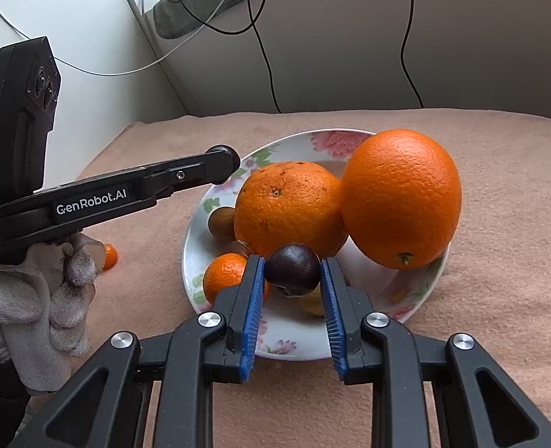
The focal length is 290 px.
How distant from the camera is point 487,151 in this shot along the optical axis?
192mm

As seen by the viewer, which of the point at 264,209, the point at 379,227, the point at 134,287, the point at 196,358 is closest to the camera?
the point at 196,358

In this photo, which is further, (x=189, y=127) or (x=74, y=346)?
(x=189, y=127)

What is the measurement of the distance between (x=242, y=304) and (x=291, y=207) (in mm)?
72

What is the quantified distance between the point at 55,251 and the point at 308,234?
0.14m

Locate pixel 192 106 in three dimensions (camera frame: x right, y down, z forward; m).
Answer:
(-0.191, -0.261, 0.592)

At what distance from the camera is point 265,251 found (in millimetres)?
156

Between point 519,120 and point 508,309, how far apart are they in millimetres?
198

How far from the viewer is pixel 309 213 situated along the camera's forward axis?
0.15 m

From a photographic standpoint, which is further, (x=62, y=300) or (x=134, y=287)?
(x=134, y=287)

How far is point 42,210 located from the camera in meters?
0.09

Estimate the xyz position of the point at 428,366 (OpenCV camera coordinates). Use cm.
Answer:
(4.2, 4.1, 6.5)

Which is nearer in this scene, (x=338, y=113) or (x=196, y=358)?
(x=196, y=358)

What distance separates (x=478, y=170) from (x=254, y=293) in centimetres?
20.0

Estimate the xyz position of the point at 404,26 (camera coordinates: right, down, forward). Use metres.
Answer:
(0.168, -0.254, 0.285)

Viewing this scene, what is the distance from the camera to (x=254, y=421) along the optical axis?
0.14m

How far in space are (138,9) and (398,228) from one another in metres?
0.63

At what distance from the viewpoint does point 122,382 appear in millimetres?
56

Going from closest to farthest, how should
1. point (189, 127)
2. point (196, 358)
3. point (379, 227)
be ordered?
point (196, 358) → point (379, 227) → point (189, 127)

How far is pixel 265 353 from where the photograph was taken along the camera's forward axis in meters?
0.14

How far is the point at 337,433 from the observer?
0.396 ft

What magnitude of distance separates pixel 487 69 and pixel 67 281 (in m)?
0.49

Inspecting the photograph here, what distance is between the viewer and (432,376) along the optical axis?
0.07 metres
